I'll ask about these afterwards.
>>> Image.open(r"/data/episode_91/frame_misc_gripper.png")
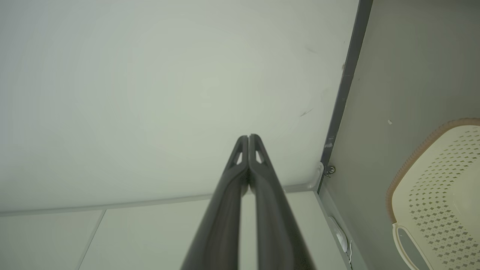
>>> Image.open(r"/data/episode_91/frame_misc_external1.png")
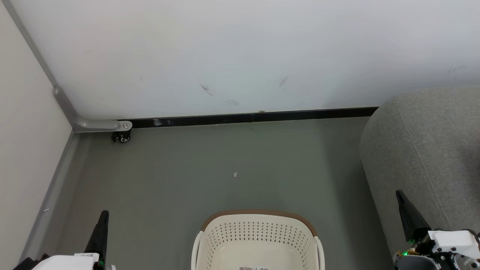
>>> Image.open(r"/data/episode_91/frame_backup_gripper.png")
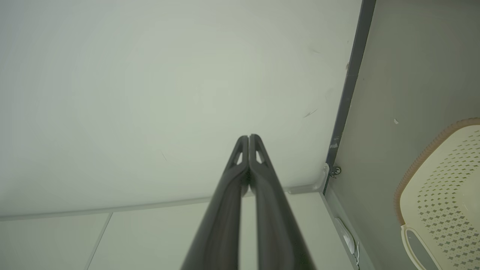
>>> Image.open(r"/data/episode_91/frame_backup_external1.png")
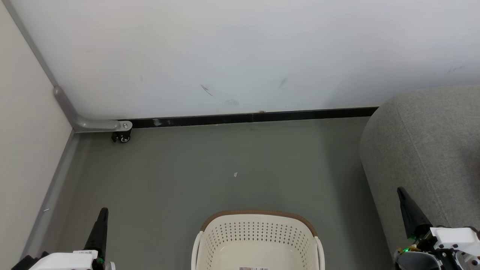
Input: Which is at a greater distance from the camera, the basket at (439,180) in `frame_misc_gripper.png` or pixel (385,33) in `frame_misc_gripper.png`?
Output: The more distant is pixel (385,33) in `frame_misc_gripper.png`.
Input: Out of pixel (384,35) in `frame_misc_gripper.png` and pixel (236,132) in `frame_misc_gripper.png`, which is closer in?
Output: That would be pixel (384,35) in `frame_misc_gripper.png`.
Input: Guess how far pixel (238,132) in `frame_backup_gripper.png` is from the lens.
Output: About 71.9cm.
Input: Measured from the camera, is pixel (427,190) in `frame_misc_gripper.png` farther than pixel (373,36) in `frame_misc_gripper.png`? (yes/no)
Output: no
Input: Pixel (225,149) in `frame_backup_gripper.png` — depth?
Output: I'd estimate 75.3cm.
